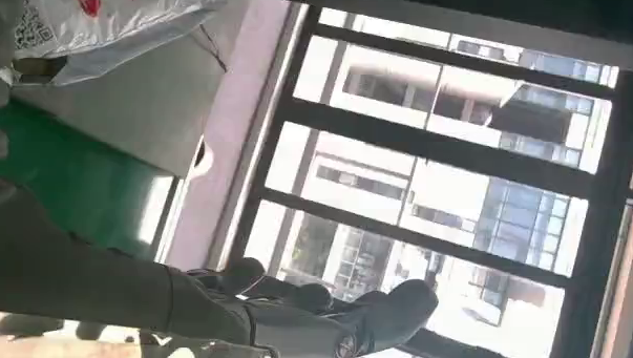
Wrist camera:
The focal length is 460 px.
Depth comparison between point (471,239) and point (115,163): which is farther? point (471,239)
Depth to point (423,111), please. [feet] 9.7 feet
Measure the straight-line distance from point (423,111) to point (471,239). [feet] 2.9 feet
